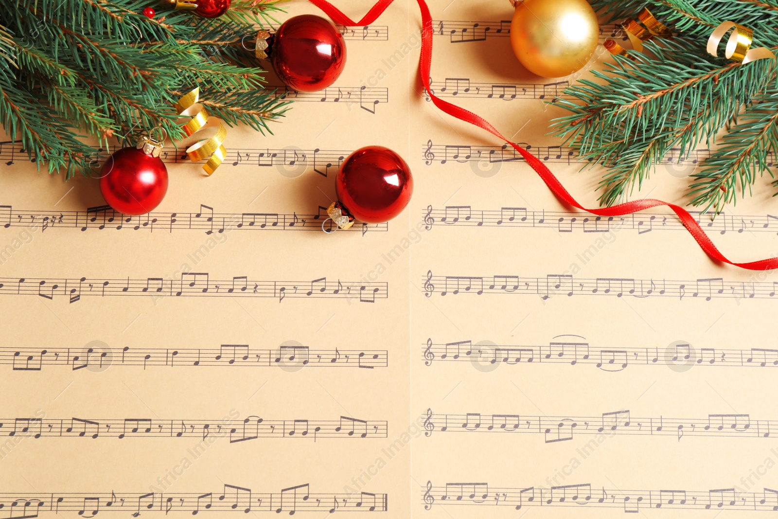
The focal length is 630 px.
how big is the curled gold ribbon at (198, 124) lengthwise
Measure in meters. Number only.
0.051
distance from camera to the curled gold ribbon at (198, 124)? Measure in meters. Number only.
0.388
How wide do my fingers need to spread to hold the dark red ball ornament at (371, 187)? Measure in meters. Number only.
0.046
